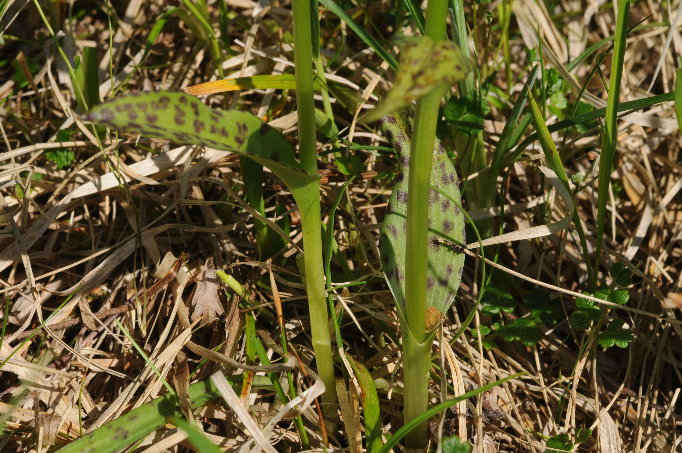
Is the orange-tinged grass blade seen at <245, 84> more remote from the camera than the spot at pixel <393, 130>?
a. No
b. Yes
b
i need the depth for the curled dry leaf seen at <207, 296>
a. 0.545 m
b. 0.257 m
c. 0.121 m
b
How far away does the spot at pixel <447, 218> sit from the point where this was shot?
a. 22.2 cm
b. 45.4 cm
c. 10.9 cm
a
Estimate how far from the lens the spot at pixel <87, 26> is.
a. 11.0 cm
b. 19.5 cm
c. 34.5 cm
c
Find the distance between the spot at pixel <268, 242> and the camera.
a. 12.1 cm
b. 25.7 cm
b
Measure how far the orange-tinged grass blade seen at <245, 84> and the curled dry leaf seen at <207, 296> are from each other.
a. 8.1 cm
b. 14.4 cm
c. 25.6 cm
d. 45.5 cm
a
